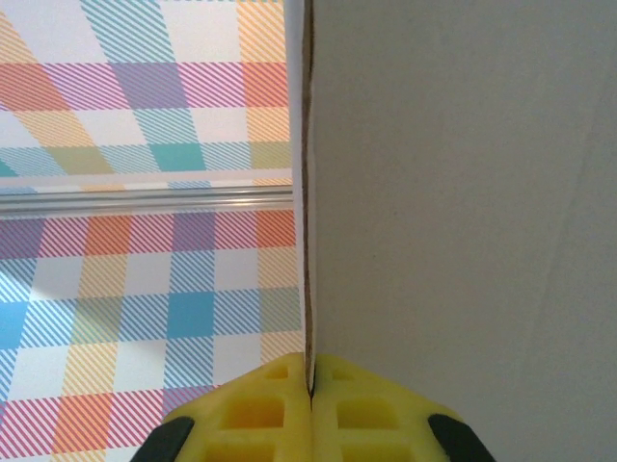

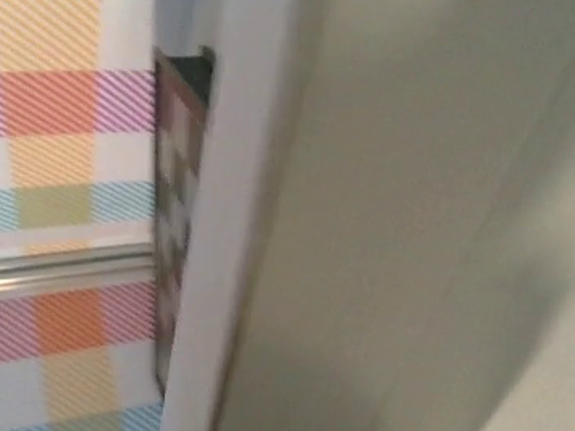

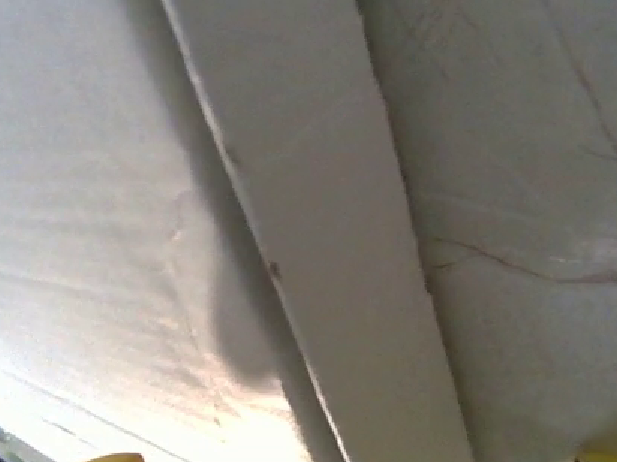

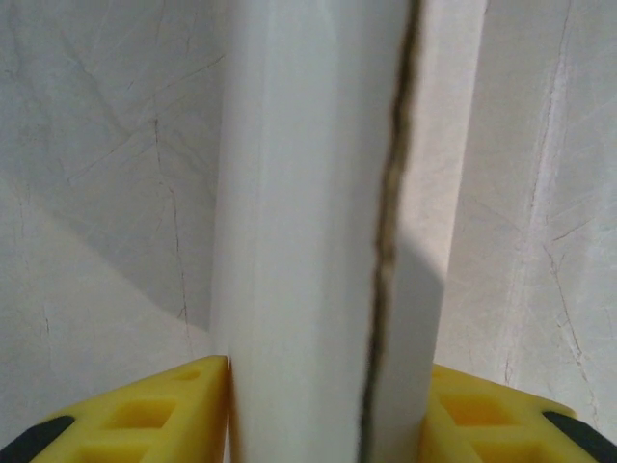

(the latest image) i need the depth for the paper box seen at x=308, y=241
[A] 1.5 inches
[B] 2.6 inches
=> [B] 2.6 inches
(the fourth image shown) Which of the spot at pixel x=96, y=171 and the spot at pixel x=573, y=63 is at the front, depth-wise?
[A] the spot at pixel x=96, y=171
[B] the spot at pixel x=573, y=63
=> [B] the spot at pixel x=573, y=63
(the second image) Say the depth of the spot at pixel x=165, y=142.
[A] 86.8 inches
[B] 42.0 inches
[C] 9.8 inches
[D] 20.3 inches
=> [D] 20.3 inches
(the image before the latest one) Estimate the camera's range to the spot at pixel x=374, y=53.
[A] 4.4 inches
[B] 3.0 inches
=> [B] 3.0 inches
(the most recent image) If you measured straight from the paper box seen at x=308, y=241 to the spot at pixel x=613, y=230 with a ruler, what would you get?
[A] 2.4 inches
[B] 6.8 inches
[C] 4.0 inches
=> [B] 6.8 inches
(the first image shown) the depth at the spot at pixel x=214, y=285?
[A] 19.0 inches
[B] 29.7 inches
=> [B] 29.7 inches
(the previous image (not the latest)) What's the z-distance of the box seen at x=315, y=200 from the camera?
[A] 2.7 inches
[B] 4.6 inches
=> [A] 2.7 inches
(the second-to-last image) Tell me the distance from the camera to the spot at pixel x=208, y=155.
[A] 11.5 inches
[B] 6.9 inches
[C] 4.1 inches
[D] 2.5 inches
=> [D] 2.5 inches
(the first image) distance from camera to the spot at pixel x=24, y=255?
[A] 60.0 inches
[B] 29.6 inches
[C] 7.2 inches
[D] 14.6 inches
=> [B] 29.6 inches
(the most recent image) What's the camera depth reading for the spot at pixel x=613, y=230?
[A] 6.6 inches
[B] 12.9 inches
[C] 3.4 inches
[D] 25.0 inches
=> [A] 6.6 inches
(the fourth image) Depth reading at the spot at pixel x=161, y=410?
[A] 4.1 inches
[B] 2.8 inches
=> [B] 2.8 inches
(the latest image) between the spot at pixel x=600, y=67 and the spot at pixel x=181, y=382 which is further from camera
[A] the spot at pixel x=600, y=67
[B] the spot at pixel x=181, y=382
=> [A] the spot at pixel x=600, y=67
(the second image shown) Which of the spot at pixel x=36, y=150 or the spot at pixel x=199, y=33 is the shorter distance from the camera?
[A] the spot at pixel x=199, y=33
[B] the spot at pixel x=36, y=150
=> [A] the spot at pixel x=199, y=33
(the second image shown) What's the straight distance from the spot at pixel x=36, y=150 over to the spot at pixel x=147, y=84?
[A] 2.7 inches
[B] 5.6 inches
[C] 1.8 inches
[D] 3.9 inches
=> [B] 5.6 inches
